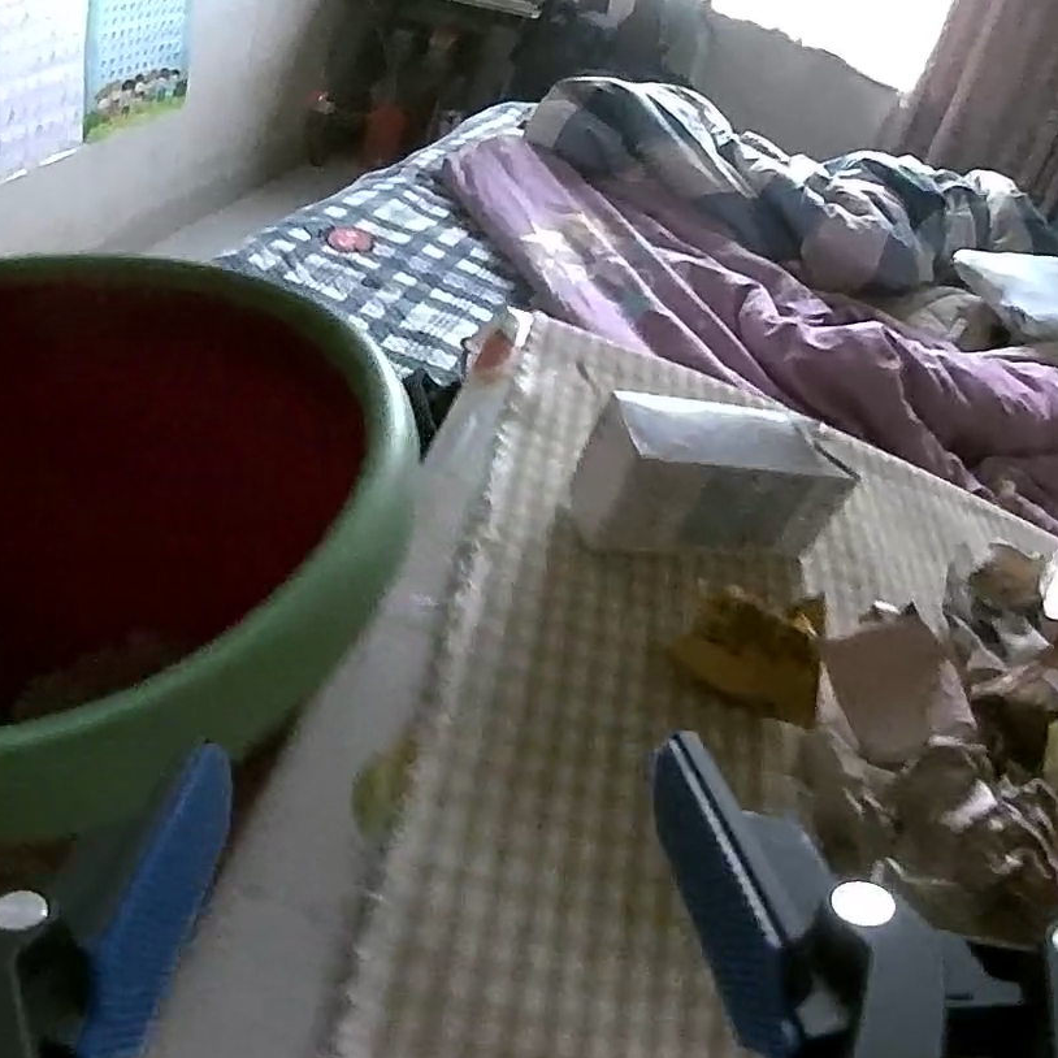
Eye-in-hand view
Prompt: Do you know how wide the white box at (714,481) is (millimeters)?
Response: 57 millimeters.

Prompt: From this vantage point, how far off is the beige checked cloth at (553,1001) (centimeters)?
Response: 17.7 centimeters.

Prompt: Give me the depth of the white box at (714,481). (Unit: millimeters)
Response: 268 millimeters.

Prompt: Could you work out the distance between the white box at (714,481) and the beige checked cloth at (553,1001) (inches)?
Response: 7.0 inches.

